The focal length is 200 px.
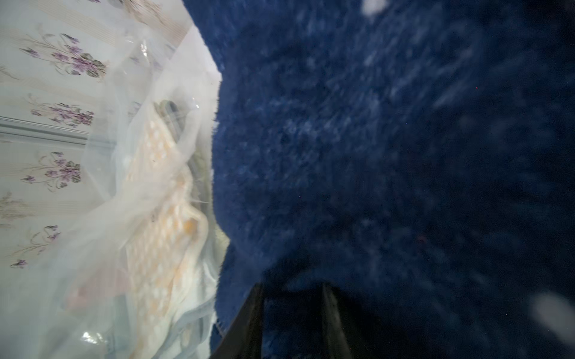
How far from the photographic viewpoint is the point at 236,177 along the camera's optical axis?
0.339ft

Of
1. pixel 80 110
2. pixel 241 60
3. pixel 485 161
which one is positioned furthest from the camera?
pixel 80 110

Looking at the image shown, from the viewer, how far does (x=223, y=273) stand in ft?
0.39

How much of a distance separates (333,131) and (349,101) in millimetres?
12

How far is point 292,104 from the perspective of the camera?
90 millimetres

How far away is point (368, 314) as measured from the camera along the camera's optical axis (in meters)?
0.07

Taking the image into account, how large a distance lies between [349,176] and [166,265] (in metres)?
0.29

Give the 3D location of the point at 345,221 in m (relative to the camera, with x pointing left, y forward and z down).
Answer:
(-0.021, 0.075, 0.015)

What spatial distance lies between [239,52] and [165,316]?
297 millimetres

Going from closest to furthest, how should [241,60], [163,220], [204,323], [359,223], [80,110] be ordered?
[359,223]
[241,60]
[204,323]
[163,220]
[80,110]

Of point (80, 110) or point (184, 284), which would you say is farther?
point (80, 110)

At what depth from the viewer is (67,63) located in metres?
0.46

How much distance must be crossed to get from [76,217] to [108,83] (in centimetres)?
41.0

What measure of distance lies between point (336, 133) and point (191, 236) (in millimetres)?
224

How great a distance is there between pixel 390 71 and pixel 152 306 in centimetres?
36.8

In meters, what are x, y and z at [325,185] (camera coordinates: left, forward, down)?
(-0.014, 0.079, 0.002)

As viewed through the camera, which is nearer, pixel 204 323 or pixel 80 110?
pixel 204 323

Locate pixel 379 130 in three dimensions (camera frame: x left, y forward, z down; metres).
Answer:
(-0.031, 0.068, -0.015)

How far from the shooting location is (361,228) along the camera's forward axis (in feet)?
0.24

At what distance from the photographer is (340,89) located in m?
0.08

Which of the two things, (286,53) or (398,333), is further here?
(286,53)

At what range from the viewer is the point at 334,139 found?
78 mm

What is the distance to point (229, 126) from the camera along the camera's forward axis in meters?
0.11
